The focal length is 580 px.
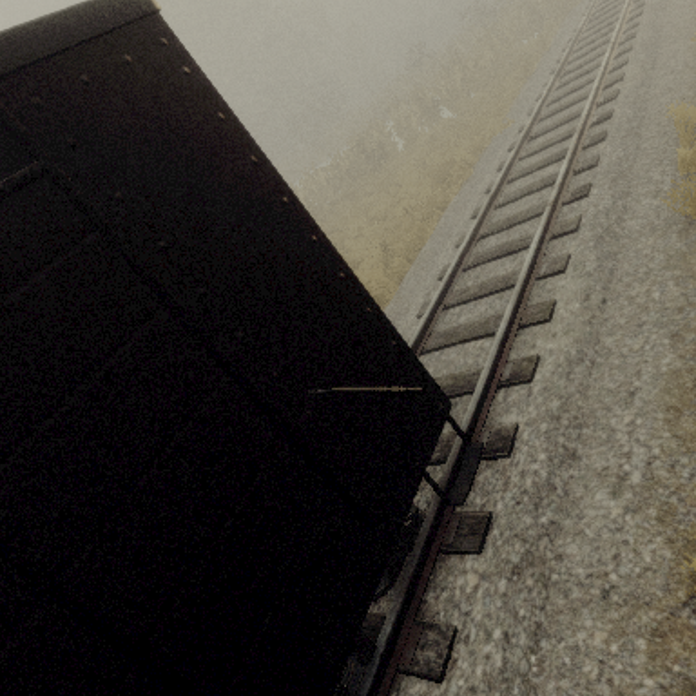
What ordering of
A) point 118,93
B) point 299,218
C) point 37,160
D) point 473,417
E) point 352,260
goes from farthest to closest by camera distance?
point 352,260
point 473,417
point 299,218
point 118,93
point 37,160

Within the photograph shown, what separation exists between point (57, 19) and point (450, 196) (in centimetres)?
1240

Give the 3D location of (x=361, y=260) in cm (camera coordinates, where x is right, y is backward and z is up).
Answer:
(36, -1475, 231)

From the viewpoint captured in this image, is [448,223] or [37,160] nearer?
[37,160]

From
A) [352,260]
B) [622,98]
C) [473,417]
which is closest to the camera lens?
[473,417]

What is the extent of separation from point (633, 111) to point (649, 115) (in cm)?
43

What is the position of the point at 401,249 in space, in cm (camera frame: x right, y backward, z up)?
(126, -1344, 236)

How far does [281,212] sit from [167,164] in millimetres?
836

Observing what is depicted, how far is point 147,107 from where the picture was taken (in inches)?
129

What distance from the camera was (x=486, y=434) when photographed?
5.99 metres

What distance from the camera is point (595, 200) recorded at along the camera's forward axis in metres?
8.61

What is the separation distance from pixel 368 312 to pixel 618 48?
14.1 m

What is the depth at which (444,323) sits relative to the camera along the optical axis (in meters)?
8.58

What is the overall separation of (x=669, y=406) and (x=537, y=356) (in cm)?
158

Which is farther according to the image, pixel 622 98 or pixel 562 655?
pixel 622 98

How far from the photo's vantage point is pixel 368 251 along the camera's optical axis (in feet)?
48.1

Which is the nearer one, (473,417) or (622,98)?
(473,417)

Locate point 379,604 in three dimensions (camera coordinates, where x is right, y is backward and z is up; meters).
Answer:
(0.28, -5.27, -2.23)

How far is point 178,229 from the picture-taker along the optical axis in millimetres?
3259

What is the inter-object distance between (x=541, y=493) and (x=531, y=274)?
3.67 m

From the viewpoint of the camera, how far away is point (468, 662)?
14.2ft

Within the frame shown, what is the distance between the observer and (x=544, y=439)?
5571 mm

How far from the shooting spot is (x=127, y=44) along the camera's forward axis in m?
3.27
